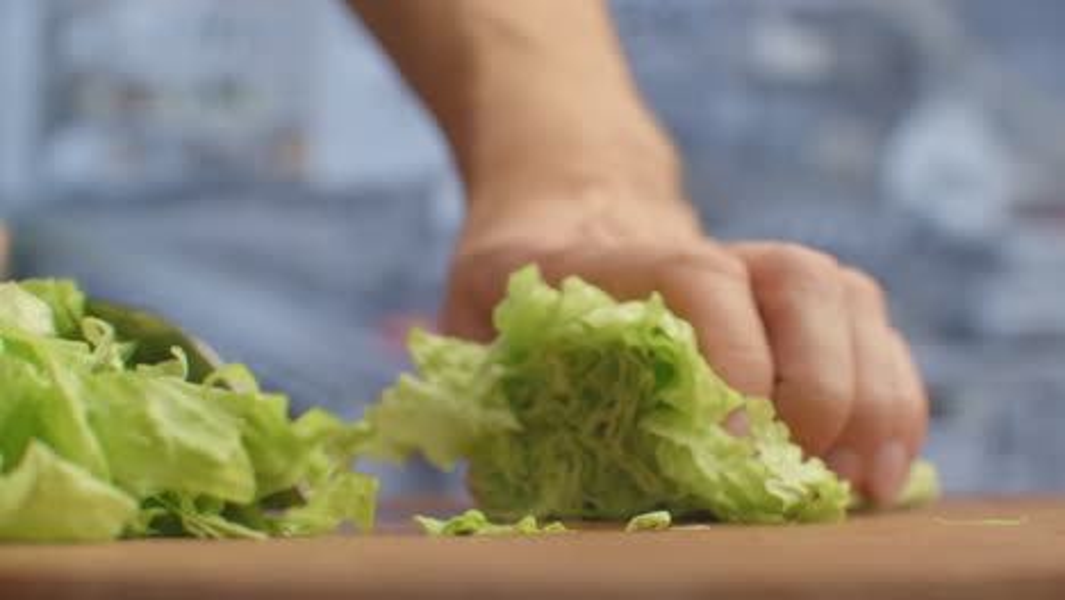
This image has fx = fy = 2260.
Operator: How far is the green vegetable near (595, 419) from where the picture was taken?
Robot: 65 cm.
